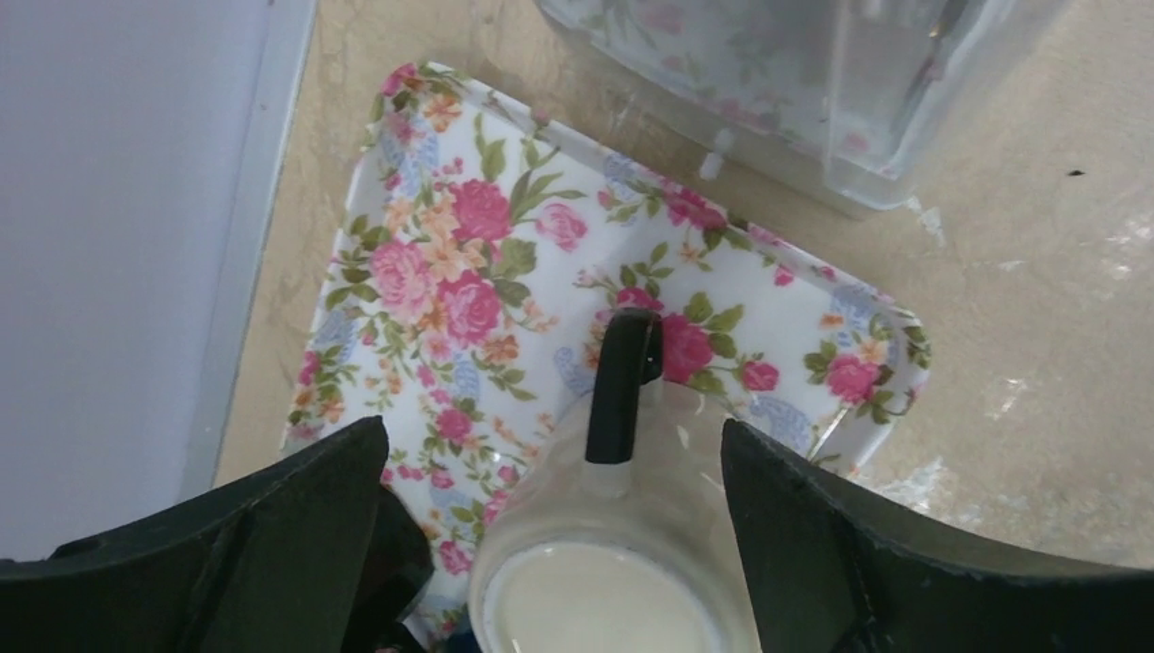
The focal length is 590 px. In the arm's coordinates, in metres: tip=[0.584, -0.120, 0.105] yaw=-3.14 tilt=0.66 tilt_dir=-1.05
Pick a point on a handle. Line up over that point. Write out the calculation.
Handle: pixel (623, 388)
Spot straight below the gripper: (579, 403)
Offset right in the picture ≈ 0.012 m
Offset up in the picture ≈ 0.005 m
Picture right, in the arm's axes = (cos(yaw), sin(yaw)) = (cos(-3.14), sin(-3.14)) = (-1.000, -0.002)
Picture up, in the arm's axes = (-sin(yaw), cos(yaw)) = (0.002, -1.000)
Move = offset right × picture right + offset up × picture up = 0.012 × (-1.000, -0.002) + 0.005 × (0.002, -1.000) = (-0.012, -0.005) m
Goal = tip + move = (0.584, -0.120) + (-0.012, -0.005) = (0.572, -0.125) m
Length of the move = √((-0.012)² + (-0.005)²) = 0.013 m
Already lined up (within 0.02 m)? 0.013 < 0.02, so yes
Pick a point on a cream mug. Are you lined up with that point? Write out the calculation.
Cream mug: pixel (610, 585)
Spot straight below the gripper: (579, 403)
Offset right in the picture ≈ 0.018 m
Offset up in the picture ≈ -0.038 m
Picture right, in the arm's axes = (cos(yaw), sin(yaw)) = (cos(-3.14), sin(-3.14)) = (-1.000, -0.002)
Picture up, in the arm's axes = (-sin(yaw), cos(yaw)) = (0.002, -1.000)
Move = offset right × picture right + offset up × picture up = 0.018 × (-1.000, -0.002) + (-0.038) × (0.002, -1.000) = (-0.018, 0.038) m
Goal = tip + move = (0.584, -0.120) + (-0.018, 0.038) = (0.566, -0.082) m
Length of the move = √((-0.018)² + 0.038²) = 0.042 m
Lined up (within 0.02 m)? 0.042 ≥ 0.02, so no
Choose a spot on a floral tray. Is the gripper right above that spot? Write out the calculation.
Floral tray: pixel (449, 259)
Spot straight below the gripper: (579, 403)
Offset right in the picture ≈ -0.081 m
Offset up in the picture ≈ 0.026 m
Picture right, in the arm's axes = (cos(yaw), sin(yaw)) = (cos(-3.14), sin(-3.14)) = (-1.000, -0.002)
Picture up, in the arm's axes = (-sin(yaw), cos(yaw)) = (0.002, -1.000)
Move = offset right × picture right + offset up × picture up = -0.081 × (-1.000, -0.002) + 0.026 × (0.002, -1.000) = (0.081, -0.026) m
Goal = tip + move = (0.584, -0.120) + (0.081, -0.026) = (0.665, -0.146) m
Length of the move = √(0.081² + (-0.026)²) = 0.085 m
Lined up (within 0.02 m)? 0.085 ≥ 0.02, so no
